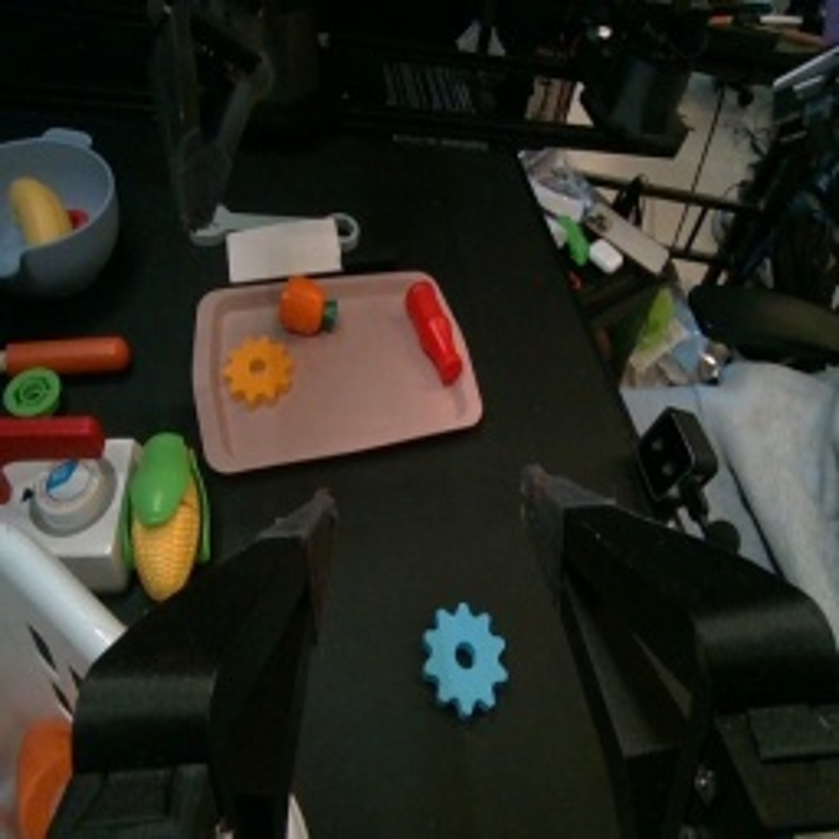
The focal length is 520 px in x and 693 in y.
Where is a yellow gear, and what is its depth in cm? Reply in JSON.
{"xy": [257, 371], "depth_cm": 42.7}
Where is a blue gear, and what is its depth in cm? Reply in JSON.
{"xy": [463, 660], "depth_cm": 32.9}
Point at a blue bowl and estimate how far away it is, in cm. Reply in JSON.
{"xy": [83, 257], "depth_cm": 41.8}
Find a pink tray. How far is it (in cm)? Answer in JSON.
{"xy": [362, 411], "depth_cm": 42.3}
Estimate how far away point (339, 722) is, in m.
0.302
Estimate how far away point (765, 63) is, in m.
1.043
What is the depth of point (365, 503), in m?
0.381
